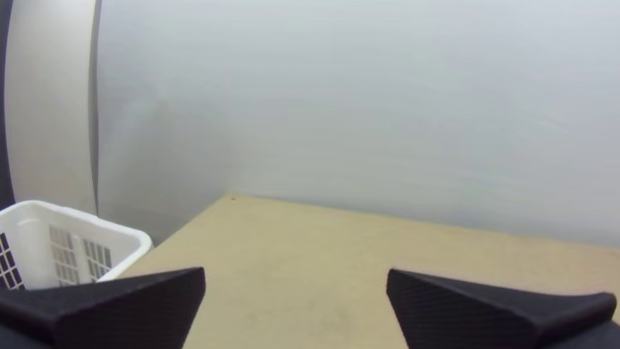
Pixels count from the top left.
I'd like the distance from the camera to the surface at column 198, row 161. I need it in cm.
60.1 cm
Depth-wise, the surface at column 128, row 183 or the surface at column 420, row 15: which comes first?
the surface at column 420, row 15
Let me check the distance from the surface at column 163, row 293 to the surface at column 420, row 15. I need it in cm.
57.0 cm
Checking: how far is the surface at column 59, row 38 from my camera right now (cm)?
56.8 cm
